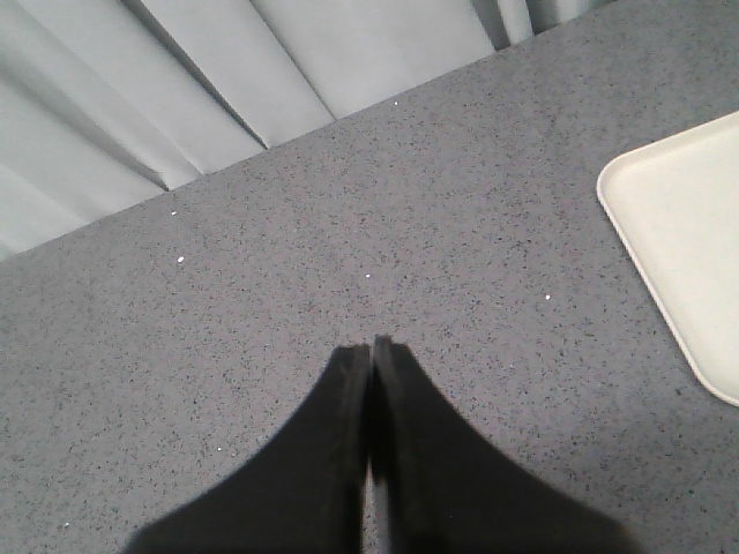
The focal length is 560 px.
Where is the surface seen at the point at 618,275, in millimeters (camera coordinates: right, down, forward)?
(184, 18, 422)

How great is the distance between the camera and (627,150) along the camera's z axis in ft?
1.569

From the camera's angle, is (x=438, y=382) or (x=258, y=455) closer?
(x=258, y=455)

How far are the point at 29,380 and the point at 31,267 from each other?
17.3 centimetres

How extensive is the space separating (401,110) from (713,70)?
0.289 meters

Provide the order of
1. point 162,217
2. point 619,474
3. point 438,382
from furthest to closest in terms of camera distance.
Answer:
point 162,217 → point 438,382 → point 619,474

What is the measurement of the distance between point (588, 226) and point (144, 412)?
422 mm

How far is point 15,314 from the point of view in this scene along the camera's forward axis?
26.69 inches

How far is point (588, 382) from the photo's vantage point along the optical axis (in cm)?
38.9

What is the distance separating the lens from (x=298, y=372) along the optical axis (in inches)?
19.03

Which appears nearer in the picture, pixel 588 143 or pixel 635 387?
pixel 635 387

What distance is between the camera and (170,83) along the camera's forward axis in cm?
57.2

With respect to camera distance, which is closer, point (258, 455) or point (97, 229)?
point (258, 455)

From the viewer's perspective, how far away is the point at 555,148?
1.667ft

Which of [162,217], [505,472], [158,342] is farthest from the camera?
[162,217]

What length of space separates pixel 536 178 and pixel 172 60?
36.5cm

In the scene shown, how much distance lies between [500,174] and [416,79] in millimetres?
174

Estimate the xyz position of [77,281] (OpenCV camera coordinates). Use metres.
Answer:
(-0.342, 0.035, 0.666)

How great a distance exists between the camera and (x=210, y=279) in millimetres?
585

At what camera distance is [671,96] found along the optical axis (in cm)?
49.1

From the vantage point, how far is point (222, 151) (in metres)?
0.658

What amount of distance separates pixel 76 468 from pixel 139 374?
0.094 meters

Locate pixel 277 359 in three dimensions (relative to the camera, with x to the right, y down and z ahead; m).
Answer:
(-0.082, 0.095, 0.499)
